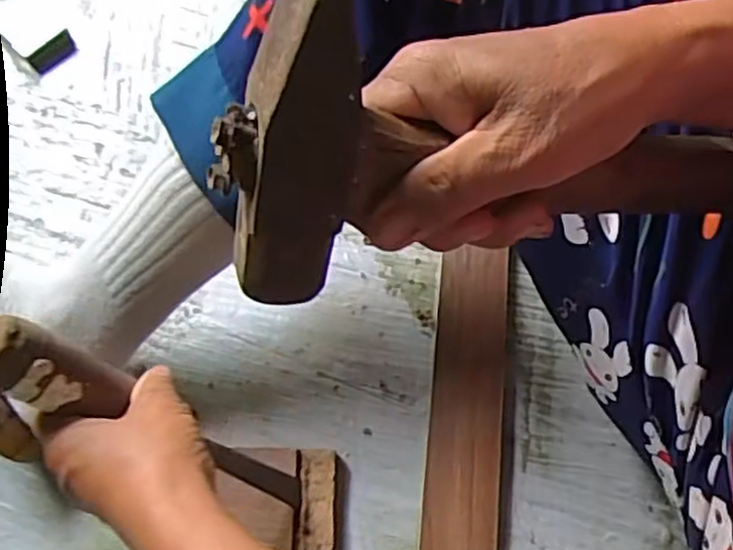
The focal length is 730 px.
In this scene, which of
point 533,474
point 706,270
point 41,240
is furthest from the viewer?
point 41,240

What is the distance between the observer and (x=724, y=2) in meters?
0.253

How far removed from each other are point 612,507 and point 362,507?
0.170 meters

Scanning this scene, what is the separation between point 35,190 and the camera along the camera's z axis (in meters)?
0.588

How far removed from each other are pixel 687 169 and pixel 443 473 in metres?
0.281

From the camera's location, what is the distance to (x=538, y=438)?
51.3 cm

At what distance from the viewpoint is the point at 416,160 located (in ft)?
0.788

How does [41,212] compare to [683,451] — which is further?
[41,212]

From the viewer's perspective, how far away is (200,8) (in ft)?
2.181

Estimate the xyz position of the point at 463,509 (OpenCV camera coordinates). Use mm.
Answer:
(65, 156, 483)

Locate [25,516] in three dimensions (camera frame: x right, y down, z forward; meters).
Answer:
(-0.228, 0.162, 0.487)

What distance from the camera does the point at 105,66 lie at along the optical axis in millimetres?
634

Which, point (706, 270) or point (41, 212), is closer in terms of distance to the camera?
point (706, 270)

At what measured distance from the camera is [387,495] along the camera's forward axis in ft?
1.628

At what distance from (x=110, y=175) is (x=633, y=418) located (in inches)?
17.22

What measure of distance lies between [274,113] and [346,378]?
13.61 inches

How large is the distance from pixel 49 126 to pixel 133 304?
24.4 cm

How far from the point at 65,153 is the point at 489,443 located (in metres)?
0.411

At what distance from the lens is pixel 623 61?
0.233 m

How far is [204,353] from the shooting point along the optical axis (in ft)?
1.758

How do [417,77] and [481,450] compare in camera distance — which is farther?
[481,450]

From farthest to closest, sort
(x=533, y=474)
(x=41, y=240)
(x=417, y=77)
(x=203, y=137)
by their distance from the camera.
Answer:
(x=41, y=240) → (x=533, y=474) → (x=203, y=137) → (x=417, y=77)

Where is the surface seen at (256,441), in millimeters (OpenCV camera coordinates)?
(-77, 117, 508)
